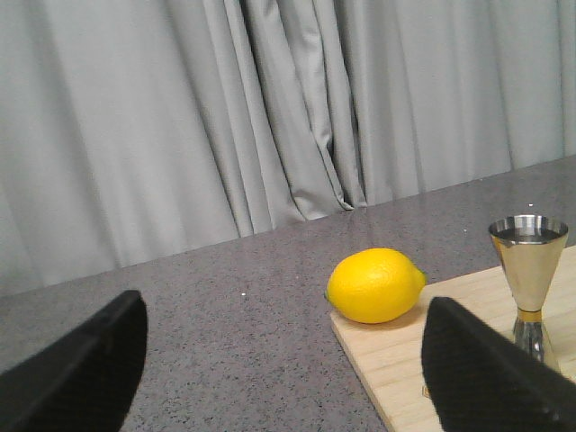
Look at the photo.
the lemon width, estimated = 8 centimeters
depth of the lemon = 38 centimeters
